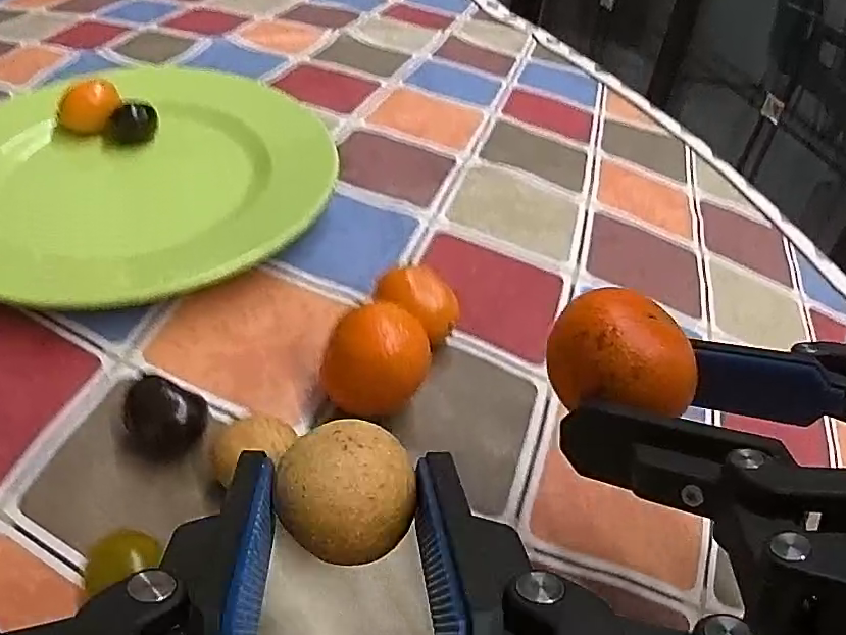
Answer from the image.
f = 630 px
Is the dark round fruit at (166, 417)'s pixel x-coordinate less than half the image width?
Answer:
yes
Would sliding the tan round fruit at (342, 499) a little rightward in the image bring it nearer to the dark round fruit at (166, 417)?
Answer:
no
Which half of the photo should I crop off to remove the lime-green plate at (31, 213), right or left?
Answer:
left
